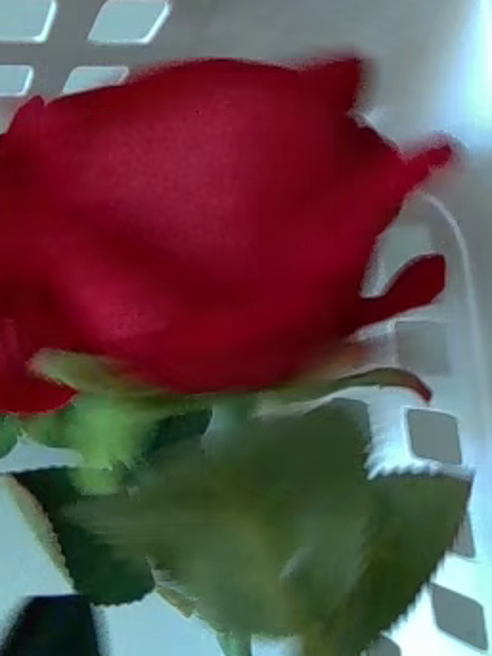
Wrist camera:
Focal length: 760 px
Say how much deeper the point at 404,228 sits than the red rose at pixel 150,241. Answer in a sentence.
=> My estimate is 7.7 centimeters.
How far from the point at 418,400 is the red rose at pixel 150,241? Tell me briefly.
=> Close to 10.9 centimeters.
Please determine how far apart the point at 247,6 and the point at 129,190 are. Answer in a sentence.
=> The distance is about 7.3 centimeters.
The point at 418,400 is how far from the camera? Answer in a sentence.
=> Its depth is about 20.9 centimeters.
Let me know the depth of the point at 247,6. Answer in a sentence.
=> Its depth is about 17.2 centimeters.
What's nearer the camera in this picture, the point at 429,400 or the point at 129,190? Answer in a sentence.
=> The point at 129,190 is closer.
